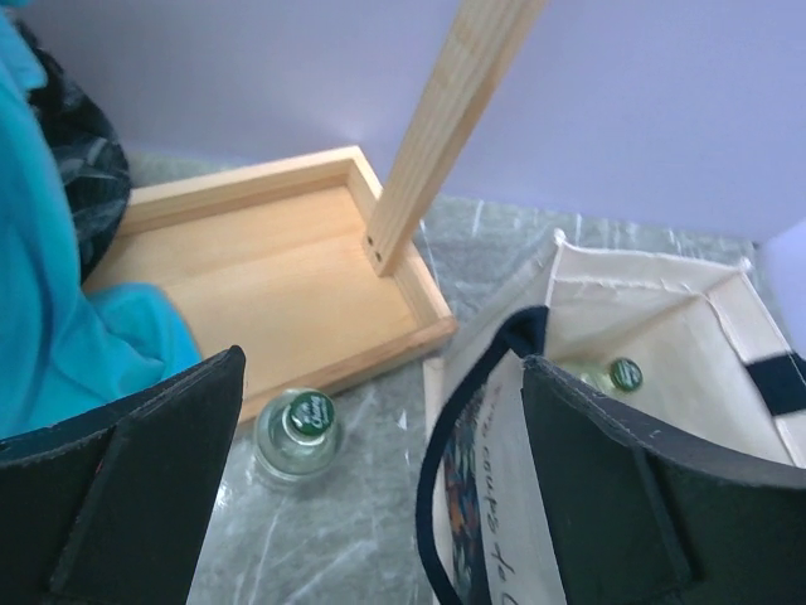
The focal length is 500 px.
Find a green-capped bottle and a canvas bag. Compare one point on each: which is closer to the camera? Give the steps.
Green-capped bottle: at (297, 431), depth: about 29.4 cm
Canvas bag: at (723, 374), depth: about 33.8 cm
Comparison: 29.4 < 33.8
Closer to the camera: green-capped bottle
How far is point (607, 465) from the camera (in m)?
0.086
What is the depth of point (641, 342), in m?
0.401
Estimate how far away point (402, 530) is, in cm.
44.4
